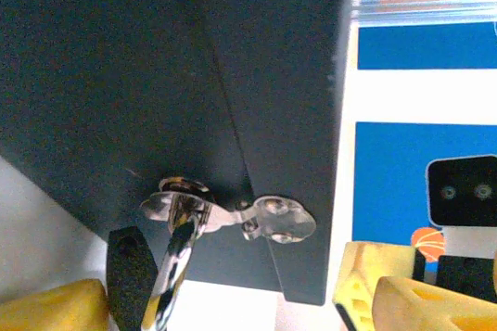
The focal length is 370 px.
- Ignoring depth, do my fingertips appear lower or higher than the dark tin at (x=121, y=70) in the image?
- Lower
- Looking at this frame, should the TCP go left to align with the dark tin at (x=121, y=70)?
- Yes
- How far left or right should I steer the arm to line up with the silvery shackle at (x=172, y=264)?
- 0.016 metres to the left
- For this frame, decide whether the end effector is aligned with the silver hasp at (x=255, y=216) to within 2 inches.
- Yes
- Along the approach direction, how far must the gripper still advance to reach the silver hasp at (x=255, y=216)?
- 0.012 metres
